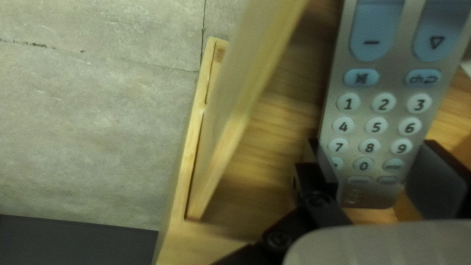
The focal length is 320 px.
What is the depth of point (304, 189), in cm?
12.6
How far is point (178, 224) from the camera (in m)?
0.14
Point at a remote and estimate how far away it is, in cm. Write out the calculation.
Location: (376, 114)
Opposite edges: (329, 80), (440, 102)
Apparent size = sqrt((440 - 329)^2 + (102 - 80)^2) = 113 px
Physical size ≈ 4.7 cm
Distance = focal length * physical size / apparent size = 320 * 4.7 / 113 = 13.3 cm
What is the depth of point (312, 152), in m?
0.14
